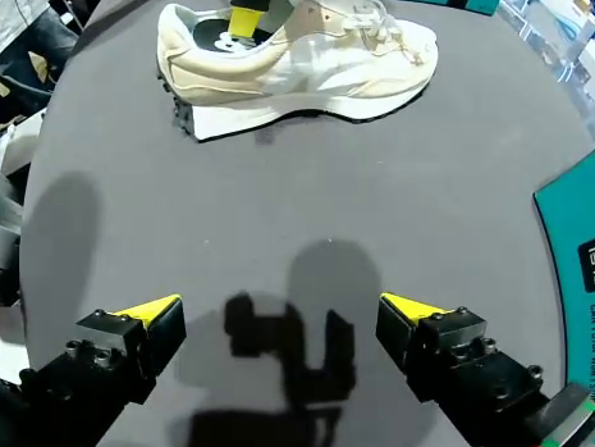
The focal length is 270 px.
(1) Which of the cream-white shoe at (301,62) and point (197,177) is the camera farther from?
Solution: point (197,177)
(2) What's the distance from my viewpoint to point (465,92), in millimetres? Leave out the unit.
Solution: 273
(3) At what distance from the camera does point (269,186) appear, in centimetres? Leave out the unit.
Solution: 22.7
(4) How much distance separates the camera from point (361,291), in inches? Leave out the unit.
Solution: 8.0
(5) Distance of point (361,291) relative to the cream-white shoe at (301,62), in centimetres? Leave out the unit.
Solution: 18.2
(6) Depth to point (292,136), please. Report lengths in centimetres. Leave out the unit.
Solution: 24.2
